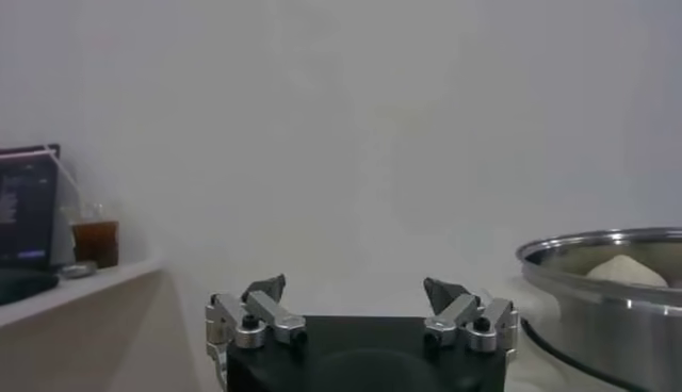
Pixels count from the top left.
From this vantage point, how far off is the surface at (78, 99)? Give it in inches. -> 28.7 inches
From where this photo was taken, how far away is the surface at (95, 186)? Give it in inches. -> 28.9 inches
What's the depth to the surface at (476, 141)? Give it in inches. -> 25.5 inches
Roughly how far is the surface at (476, 141) from the surface at (78, 99) in the actual scene? Give it in inches. -> 32.0 inches
is the surface at (294, 327) nearer to camera compared to the surface at (506, 221) -> Yes
What is the distance between the camera and the surface at (525, 61)? Give it in inches. -> 25.1 inches
